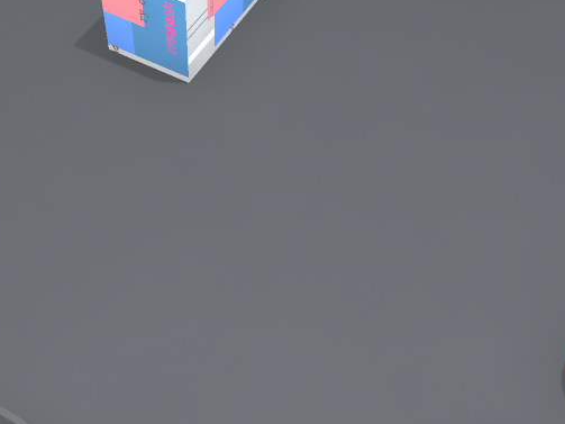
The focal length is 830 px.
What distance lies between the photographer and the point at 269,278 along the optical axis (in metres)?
0.463

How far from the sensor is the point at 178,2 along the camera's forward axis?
0.493 meters

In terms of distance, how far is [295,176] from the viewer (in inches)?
19.92

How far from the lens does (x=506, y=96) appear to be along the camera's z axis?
0.557 m

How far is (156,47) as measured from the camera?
0.533 m

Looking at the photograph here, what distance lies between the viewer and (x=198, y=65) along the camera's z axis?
1.793 feet

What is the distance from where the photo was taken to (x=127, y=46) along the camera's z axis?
546 mm

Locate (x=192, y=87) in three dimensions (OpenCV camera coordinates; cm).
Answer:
(-5.8, -8.1, 54.3)

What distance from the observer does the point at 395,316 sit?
1.486ft

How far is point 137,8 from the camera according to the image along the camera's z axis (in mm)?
514
